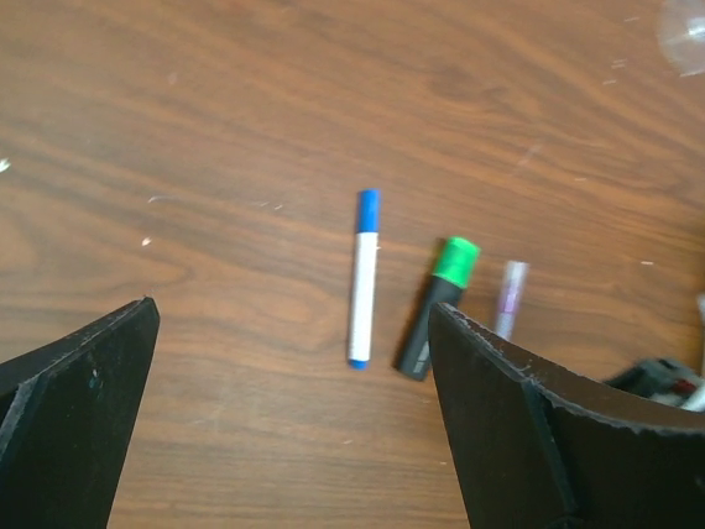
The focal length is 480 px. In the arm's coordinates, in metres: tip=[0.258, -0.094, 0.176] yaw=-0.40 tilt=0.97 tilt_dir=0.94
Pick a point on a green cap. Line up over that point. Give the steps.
Green cap: pixel (455, 262)
Spot straight below the gripper: (215, 296)
Error right in the image ≈ 0.167 m
Error up in the image ≈ 0.024 m
Image right, in the arm's axes = (cos(yaw), sin(yaw)) = (cos(-0.40), sin(-0.40)) = (0.921, -0.389)
Image up, in the arm's axes = (-sin(yaw), cos(yaw)) = (0.389, 0.921)
Move = error right × image right + error up × image up = 0.167 × (0.921, -0.389) + 0.024 × (0.389, 0.921) = (0.163, -0.043) m
Goal = tip + move = (0.258, -0.094) + (0.163, -0.043) = (0.421, -0.137) m
Distance to move = √(0.163² + (-0.043)²) = 0.169 m
Lined up already (within 0.02 m)? 0.169 ≥ 0.02, so no
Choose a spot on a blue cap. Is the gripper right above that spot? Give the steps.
Blue cap: pixel (371, 195)
Spot straight below the gripper: (215, 296)
Error right in the image ≈ 0.103 m
Error up in the image ≈ 0.070 m
Image right, in the arm's axes = (cos(yaw), sin(yaw)) = (cos(-0.40), sin(-0.40)) = (0.921, -0.389)
Image up, in the arm's axes = (-sin(yaw), cos(yaw)) = (0.389, 0.921)
Move = error right × image right + error up × image up = 0.103 × (0.921, -0.389) + 0.070 × (0.389, 0.921) = (0.122, 0.024) m
Goal = tip + move = (0.258, -0.094) + (0.122, 0.024) = (0.380, -0.070) m
Distance to move = √(0.122² + 0.024²) = 0.124 m
Lined up (within 0.02 m)? 0.124 ≥ 0.02, so no
